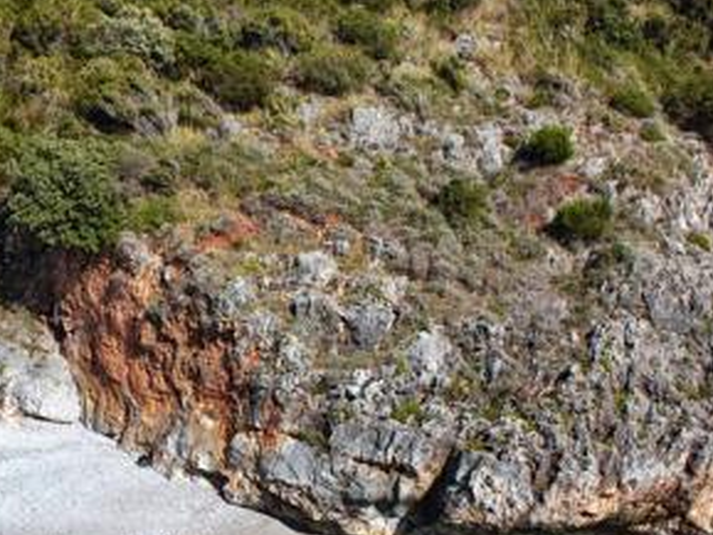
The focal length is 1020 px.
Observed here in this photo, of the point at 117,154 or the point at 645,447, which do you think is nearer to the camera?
the point at 645,447

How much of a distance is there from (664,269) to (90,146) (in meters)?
13.4

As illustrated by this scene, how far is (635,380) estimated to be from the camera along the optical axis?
837 inches

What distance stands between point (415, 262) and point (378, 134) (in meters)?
5.10

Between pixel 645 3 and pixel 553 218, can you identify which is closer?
pixel 553 218

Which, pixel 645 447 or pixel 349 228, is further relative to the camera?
pixel 349 228

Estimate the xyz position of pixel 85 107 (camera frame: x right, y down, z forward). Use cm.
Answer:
(-701, -411, 2632)

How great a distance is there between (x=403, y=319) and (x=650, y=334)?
518 cm

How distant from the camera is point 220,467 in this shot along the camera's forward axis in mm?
20735

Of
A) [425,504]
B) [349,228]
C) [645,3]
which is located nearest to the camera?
[425,504]

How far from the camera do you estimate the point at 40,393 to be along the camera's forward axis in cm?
2177

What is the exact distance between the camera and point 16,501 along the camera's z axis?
1874 cm

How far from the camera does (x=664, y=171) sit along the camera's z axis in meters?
26.4

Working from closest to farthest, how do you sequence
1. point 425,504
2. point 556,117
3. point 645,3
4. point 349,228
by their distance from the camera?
point 425,504
point 349,228
point 556,117
point 645,3

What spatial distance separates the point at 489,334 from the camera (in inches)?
859

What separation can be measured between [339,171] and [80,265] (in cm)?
676

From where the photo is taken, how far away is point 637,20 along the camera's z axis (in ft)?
107

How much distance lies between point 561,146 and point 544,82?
3705 mm

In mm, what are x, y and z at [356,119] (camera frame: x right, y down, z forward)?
(-47, -3791, 27131)

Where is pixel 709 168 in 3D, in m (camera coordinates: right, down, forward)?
(8.90, -2.42, 27.23)

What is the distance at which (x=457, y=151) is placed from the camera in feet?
88.1

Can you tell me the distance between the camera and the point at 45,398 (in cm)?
2174

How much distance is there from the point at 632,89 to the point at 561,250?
7.31 metres
